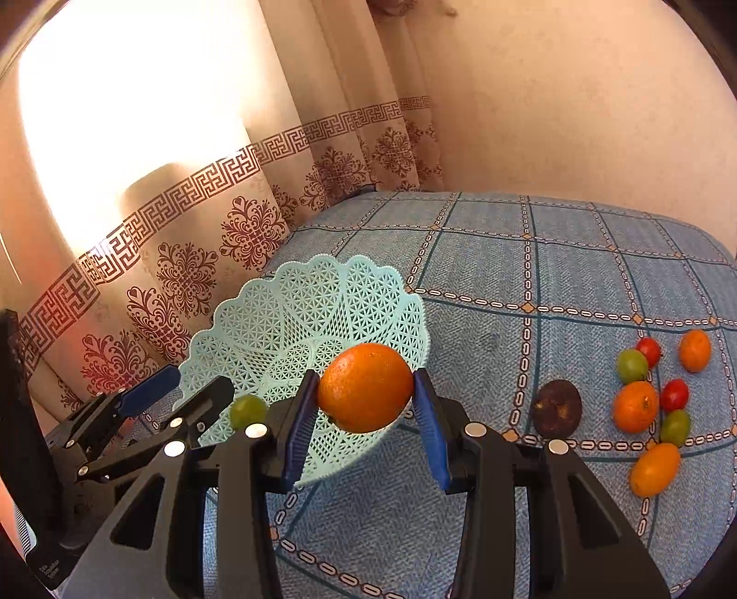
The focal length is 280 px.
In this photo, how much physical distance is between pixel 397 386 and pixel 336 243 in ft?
1.077

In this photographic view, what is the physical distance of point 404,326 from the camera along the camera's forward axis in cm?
21.8

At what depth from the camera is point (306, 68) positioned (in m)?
0.417

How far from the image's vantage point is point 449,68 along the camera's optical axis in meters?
0.711

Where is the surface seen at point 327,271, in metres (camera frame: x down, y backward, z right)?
(-0.032, -0.277, -0.038)

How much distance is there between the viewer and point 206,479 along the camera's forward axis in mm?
61

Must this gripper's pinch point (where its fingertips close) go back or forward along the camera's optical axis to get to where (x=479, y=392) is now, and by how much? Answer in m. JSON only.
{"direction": "forward", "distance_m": 0.066}

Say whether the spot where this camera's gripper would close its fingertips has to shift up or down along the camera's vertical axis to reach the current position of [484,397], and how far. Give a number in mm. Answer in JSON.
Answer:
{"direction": "down", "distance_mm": 33}

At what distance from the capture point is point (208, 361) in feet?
0.769

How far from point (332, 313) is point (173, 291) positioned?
281 millimetres

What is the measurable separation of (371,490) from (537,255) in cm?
29.3

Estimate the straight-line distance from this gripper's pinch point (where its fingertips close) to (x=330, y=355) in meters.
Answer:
0.126

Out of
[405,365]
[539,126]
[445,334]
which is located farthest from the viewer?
[539,126]

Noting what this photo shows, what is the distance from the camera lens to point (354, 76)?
53.4 cm

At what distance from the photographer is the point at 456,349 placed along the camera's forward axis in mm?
227

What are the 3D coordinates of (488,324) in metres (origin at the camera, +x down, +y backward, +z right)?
(0.018, -0.239, 0.110)

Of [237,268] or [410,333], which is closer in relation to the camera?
[410,333]

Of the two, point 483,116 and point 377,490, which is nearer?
point 377,490

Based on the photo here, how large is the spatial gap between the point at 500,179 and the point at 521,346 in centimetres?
95.2

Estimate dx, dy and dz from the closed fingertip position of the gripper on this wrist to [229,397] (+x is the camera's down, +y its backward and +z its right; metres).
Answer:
(0.018, -0.016, -0.081)

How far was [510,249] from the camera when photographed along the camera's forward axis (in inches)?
11.87

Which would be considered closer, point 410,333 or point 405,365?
point 405,365

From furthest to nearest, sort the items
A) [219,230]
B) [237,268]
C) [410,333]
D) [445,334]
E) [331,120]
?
[331,120]
[237,268]
[219,230]
[445,334]
[410,333]

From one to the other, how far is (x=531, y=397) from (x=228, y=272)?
0.476 meters

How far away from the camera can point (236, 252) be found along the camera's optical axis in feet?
1.434

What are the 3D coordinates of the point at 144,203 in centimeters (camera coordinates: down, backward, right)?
(-14.8, -30.4, -32.6)

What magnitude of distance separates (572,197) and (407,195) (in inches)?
30.32
